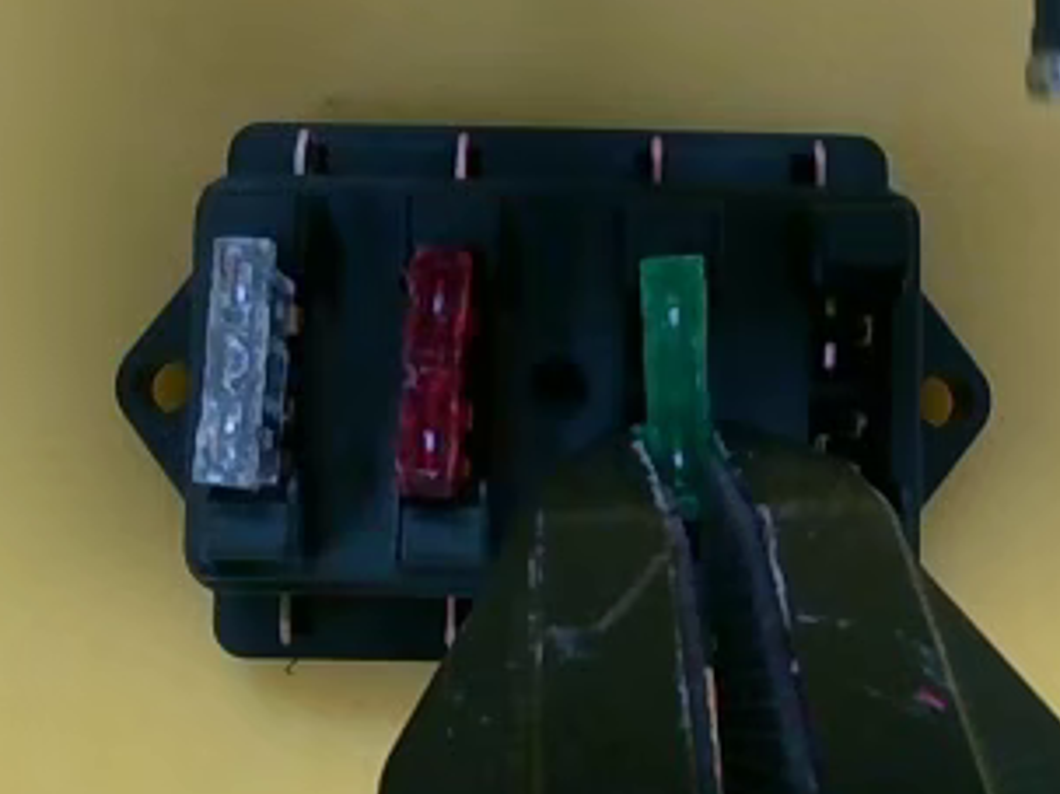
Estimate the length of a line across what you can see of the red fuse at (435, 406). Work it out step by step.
True size ~ 2.2 cm
Edge pixels: (431, 502), (443, 247)
Apparent size = sqrt((443 - 431)**2 + (502 - 247)**2) = 255 px
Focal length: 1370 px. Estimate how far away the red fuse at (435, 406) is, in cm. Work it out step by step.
Depth = focal length * true size / apparent size = 1370 * 2.2 / 255 = 11.8 cm
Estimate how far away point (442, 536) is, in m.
0.118
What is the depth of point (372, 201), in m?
0.122
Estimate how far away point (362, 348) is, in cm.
12.1
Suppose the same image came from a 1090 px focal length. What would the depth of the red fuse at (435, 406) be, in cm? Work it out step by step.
Depth = focal length * true size / apparent size = 1090 * 2.2 / 255 = 9.4 cm
